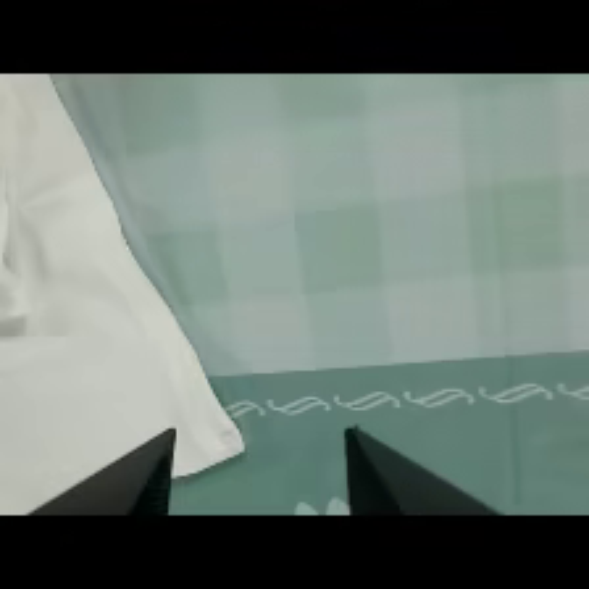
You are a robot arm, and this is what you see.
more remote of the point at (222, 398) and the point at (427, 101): the point at (222, 398)
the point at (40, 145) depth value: 31.8 cm
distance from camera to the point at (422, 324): 29.5 cm
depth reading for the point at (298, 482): 33.0 cm
